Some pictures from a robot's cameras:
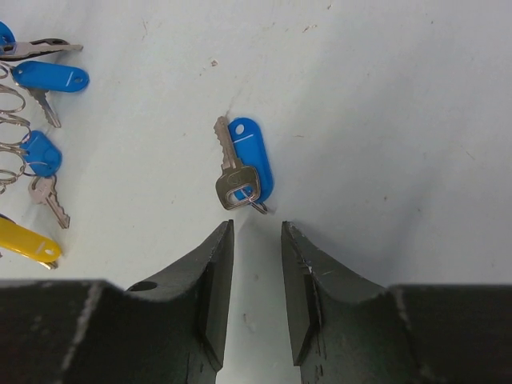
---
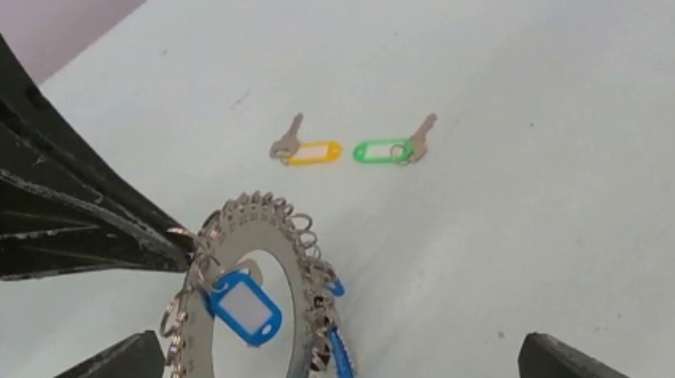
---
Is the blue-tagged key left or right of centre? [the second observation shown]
left
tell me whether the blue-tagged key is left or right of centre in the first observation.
left
